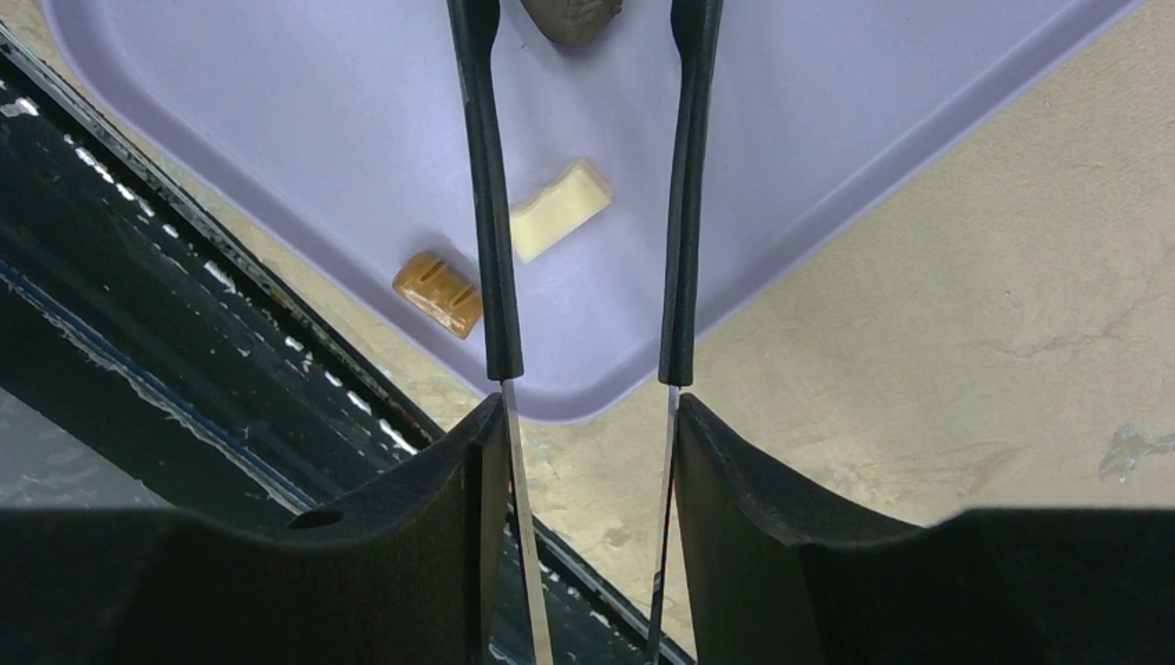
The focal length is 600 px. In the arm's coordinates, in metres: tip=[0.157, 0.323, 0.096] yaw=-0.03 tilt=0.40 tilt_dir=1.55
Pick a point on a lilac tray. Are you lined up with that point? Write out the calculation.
Lilac tray: at (291, 93)
Spot straight below the gripper: (594, 273)
Gap right in the picture ~ -0.097 m
Gap up in the picture ~ 0.063 m
Picture right, in the arm's axes = (cos(yaw), sin(yaw)) = (cos(-0.03), sin(-0.03)) = (1.000, -0.030)
Picture up, in the arm's axes = (-sin(yaw), cos(yaw)) = (0.030, 1.000)
Move = gap right * picture right + gap up * picture up = -0.097 * (1.000, -0.030) + 0.063 * (0.030, 1.000) = (-0.095, 0.066) m
Goal = tip + move = (0.157, 0.323) + (-0.095, 0.066) = (0.062, 0.389) m
Distance to move = sqrt((-0.095)**2 + 0.066**2) = 0.116 m
Lined up (within 0.02 m)? 0.116 >= 0.02, so no
